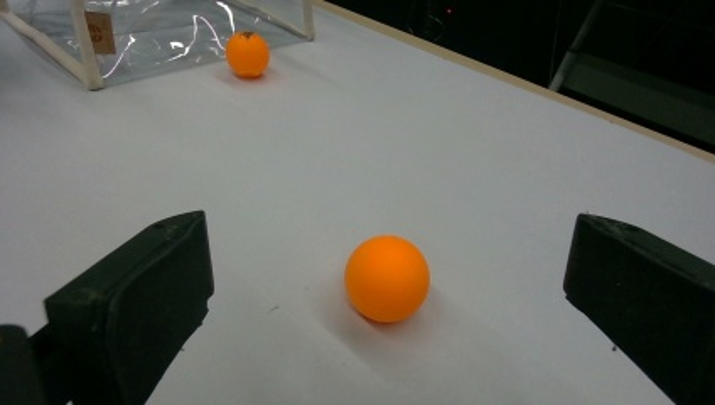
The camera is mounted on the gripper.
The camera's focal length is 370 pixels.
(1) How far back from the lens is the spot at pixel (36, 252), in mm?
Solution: Approx. 183 mm.
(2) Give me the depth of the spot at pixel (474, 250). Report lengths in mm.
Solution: Approx. 222 mm.
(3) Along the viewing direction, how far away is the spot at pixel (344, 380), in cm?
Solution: Approx. 15.7 cm.
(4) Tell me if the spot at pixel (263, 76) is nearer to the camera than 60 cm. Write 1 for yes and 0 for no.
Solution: 1
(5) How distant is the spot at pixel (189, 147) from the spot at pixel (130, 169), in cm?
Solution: Approx. 4.1 cm.
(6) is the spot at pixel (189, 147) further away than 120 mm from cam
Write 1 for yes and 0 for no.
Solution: 1
